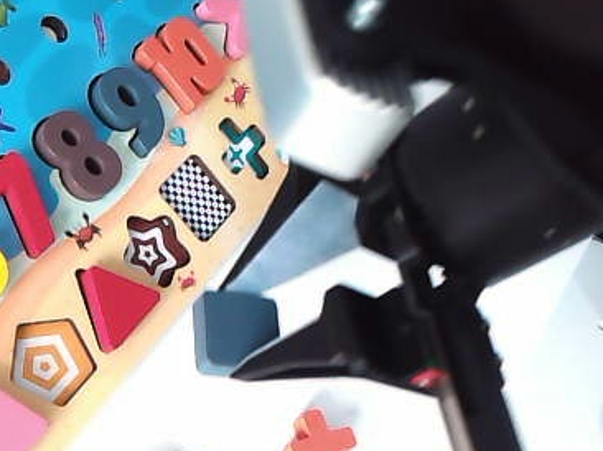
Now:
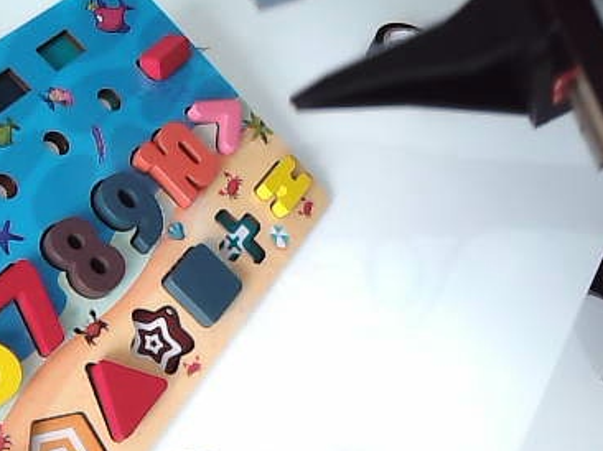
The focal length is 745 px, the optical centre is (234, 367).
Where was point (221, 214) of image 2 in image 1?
[225, 123]
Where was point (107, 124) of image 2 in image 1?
[110, 13]
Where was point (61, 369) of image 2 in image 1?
[50, 272]
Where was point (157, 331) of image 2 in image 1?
[152, 242]
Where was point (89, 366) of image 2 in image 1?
[80, 272]
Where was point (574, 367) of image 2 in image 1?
[571, 312]
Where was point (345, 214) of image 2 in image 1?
hidden
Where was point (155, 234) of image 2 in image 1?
[155, 138]
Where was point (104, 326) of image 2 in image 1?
[97, 231]
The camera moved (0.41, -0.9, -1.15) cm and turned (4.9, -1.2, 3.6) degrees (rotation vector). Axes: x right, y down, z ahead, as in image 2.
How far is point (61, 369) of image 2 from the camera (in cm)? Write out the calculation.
Match in image 1: (50, 272)
Lens distortion: small
Corrected for the turn = (50, 272) rotated by (-4.9, 1.2, -3.6) degrees = (64, 348)
Shift in y = 348 - 369 = -21 px
Pixels from centre = 348 - 367 = -19 px
Depth = (focal length × move down - pixels from centre × move ahead) / shift = (745 × (-0.9) - (-19) × (-1.15)) / (-21) = (-670.5 - 21.85) / (-21) = -692.35 / (-21) = 33.0 cm
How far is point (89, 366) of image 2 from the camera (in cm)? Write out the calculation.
Match in image 1: (80, 272)
Lens distortion: small
Corrected for the turn = (80, 272) rotated by (-4.9, 1.2, -3.6) degrees = (94, 346)
Shift in y = 346 - 366 = -20 px
Pixels from centre = 346 - 367 = -21 px
Depth = (focal length × move down - pixels from centre × move ahead) / shift = (745 × (-0.9) - (-21) × (-1.15)) / (-20) = (-670.5 - 24.15) / (-20) = -694.65 / (-20) = 34.7 cm
